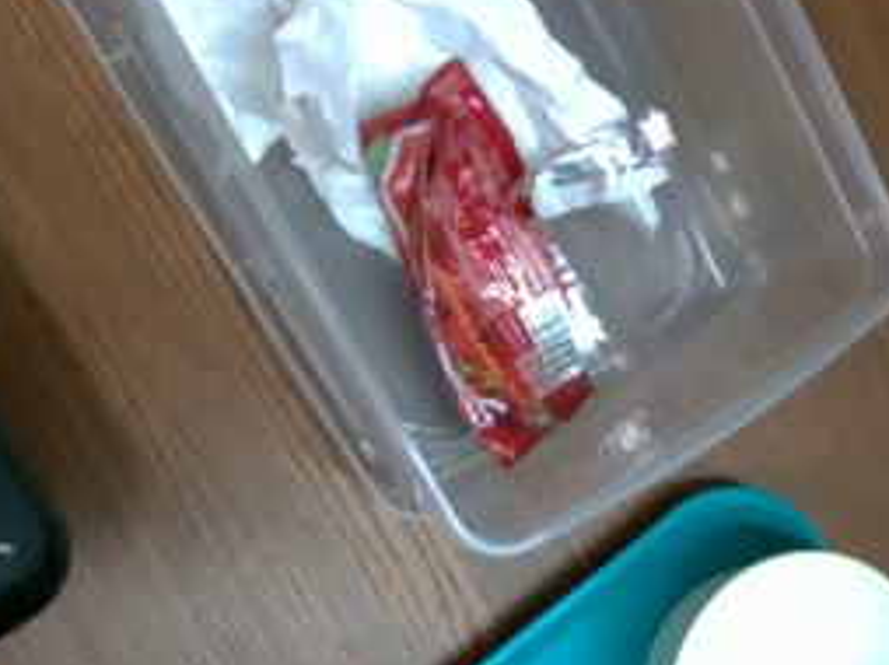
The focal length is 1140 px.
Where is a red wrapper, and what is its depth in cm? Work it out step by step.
Position in the image: (516, 330)
Endpoints: (409, 105), (558, 425)
Span in the image = sqrt((558 - 409)^2 + (425 - 105)^2) = 353 px
Physical span ≈ 12.7 cm
Distance from the camera = focal length * physical span / span in the image = 1140 * 12.7 / 353 = 41.0 cm
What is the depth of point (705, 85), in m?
0.431
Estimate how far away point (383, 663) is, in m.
0.430
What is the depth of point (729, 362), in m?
0.431
